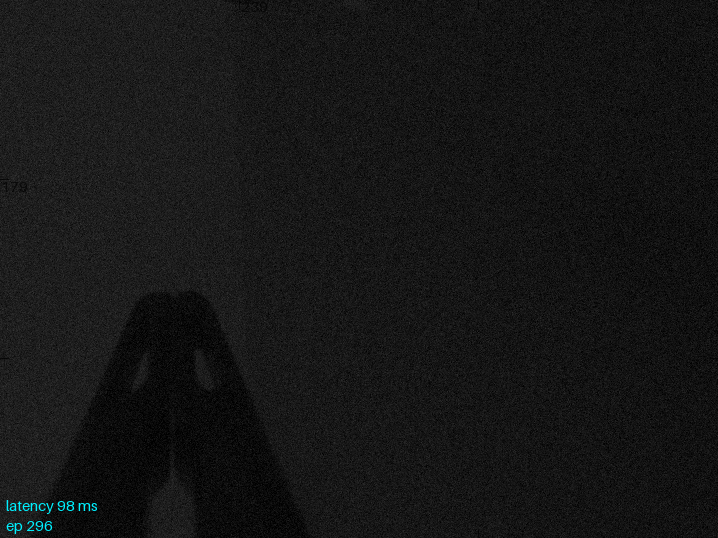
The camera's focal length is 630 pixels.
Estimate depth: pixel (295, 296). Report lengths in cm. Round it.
33
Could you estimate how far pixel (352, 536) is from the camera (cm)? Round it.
30
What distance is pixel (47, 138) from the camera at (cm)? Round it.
47
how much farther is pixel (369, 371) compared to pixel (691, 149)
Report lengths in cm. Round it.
13
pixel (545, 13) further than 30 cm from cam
no
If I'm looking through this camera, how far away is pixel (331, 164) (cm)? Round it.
27
